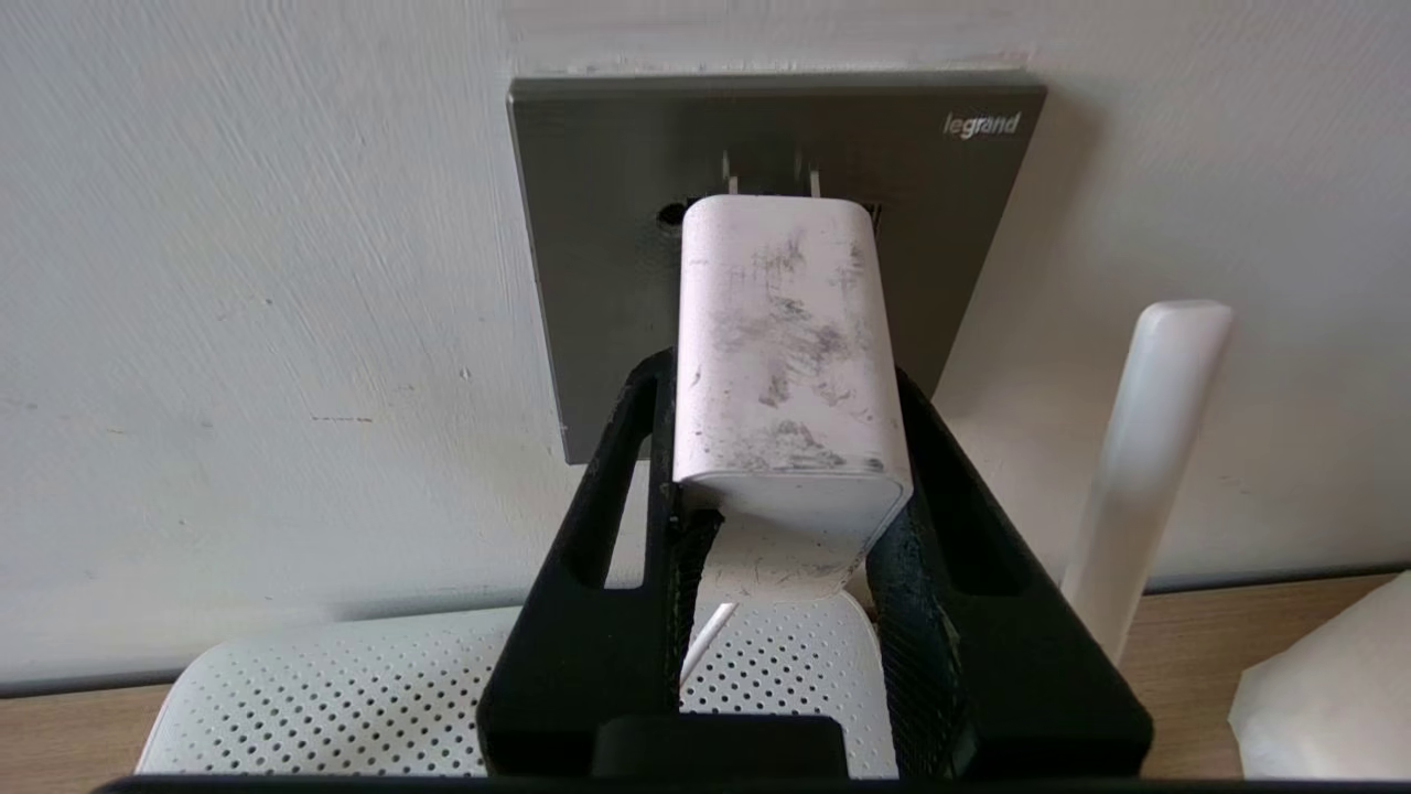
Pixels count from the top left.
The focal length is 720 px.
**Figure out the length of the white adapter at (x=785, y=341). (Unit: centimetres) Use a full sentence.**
End to end, the white adapter at (x=785, y=341) spans about 5.2 cm.

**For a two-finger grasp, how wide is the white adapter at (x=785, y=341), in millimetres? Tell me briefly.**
The white adapter at (x=785, y=341) has a width of 30 mm.

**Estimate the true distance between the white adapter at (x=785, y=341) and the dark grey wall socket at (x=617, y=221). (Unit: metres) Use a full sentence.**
In the real scene, the white adapter at (x=785, y=341) and the dark grey wall socket at (x=617, y=221) are separated by 0.045 m, point to point.

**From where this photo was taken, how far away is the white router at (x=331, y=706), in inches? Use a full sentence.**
The white router at (x=331, y=706) is at a depth of 8.0 in.

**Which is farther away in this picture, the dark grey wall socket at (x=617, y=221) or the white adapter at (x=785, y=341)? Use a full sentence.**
In terms of distance to the camera, between the dark grey wall socket at (x=617, y=221) and the white adapter at (x=785, y=341) the larger belongs to the dark grey wall socket.

